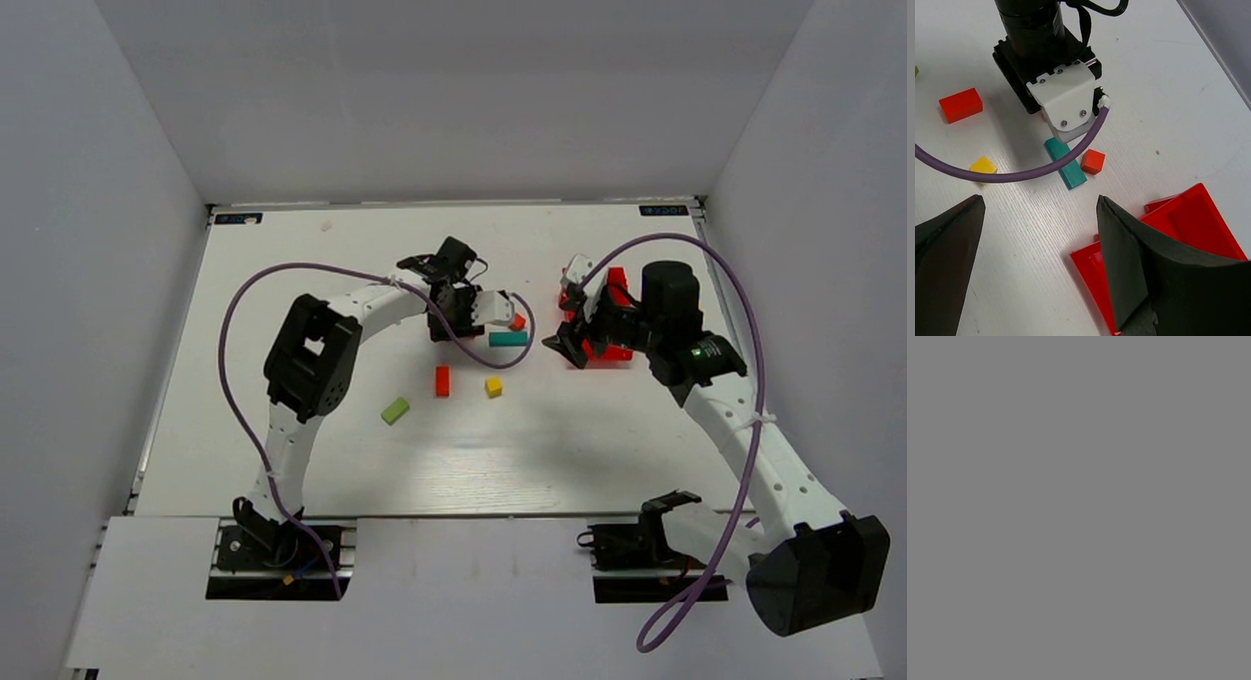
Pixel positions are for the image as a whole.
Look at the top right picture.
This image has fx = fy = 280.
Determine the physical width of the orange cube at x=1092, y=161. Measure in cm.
Maybe 3 centimeters.
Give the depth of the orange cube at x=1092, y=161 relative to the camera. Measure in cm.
Close to 37 centimeters.
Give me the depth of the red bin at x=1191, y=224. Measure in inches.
About 14 inches.
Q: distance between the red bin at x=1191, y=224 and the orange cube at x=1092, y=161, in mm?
Close to 155 millimeters.
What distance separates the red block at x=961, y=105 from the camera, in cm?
That's 35 centimeters.
